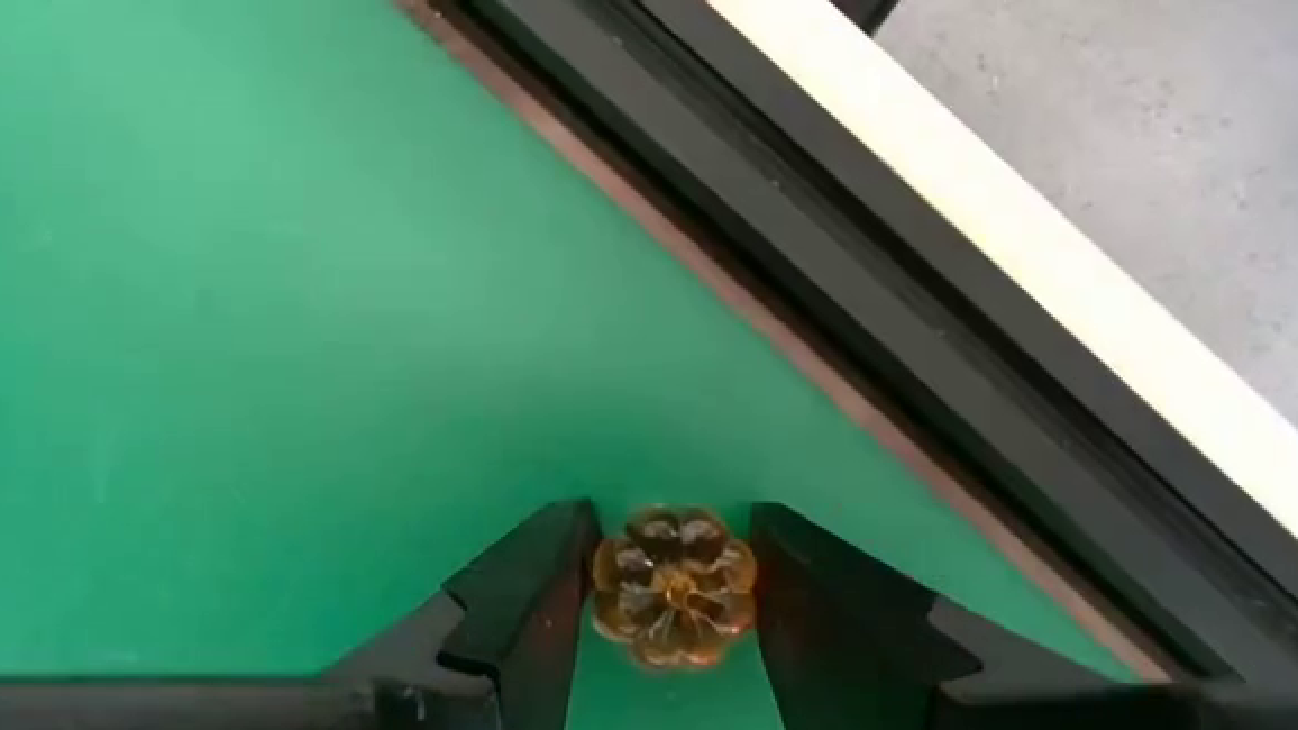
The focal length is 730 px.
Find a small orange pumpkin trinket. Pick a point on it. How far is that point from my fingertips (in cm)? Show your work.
Where the fingertips would meet: at (666, 531), depth ≈ 10.9 cm
Small orange pumpkin trinket: at (674, 573), depth ≈ 9.9 cm
Forward = object depth - fingertip depth = 9.9 - 10.9 = -1.0 cm
Right of the fingertips ≈ 0.0 cm
Down from the fingertips ≈ 0.4 cm
Distance = √(forward² + right² + down²) = √((-1.0)² + 0.0² + 0.4²) = 1.1 cm
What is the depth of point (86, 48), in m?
0.106
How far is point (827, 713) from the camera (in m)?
0.077
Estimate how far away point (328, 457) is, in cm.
10.7
